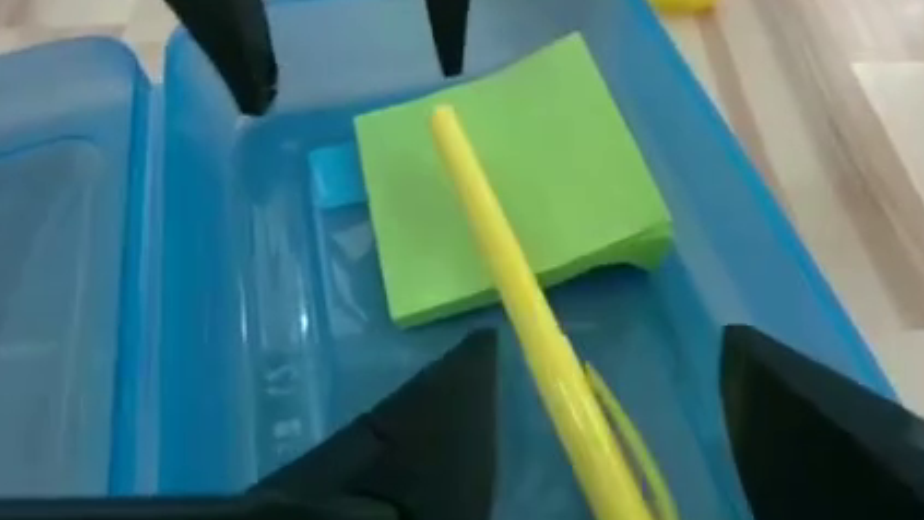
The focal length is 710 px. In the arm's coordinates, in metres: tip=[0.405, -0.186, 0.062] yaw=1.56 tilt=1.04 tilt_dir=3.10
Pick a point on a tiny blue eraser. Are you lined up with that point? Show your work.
Tiny blue eraser: pixel (335, 167)
Going straight down, the gripper lands at: (571, 508)
Offset right in the image ≈ -0.072 m
Offset up in the image ≈ 0.102 m
Image right, in the arm's axes = (cos(yaw), sin(yaw)) = (cos(1.56), sin(1.56)) = (0.011, 1.000)
Image up, in the arm's axes = (-sin(yaw), cos(yaw)) = (-1.000, 0.011)
Move = offset right · image right + offset up · image up = -0.072 · (0.011, 1.000) + 0.102 · (-1.000, 0.011) = (-0.103, -0.071) m
Target = tip + move = (0.405, -0.186) + (-0.103, -0.071) = (0.302, -0.257) m
Length of the move = √((-0.103)² + (-0.071)²) = 0.125 m
Lined up (within 0.02 m)? 0.125 ≥ 0.02, so no
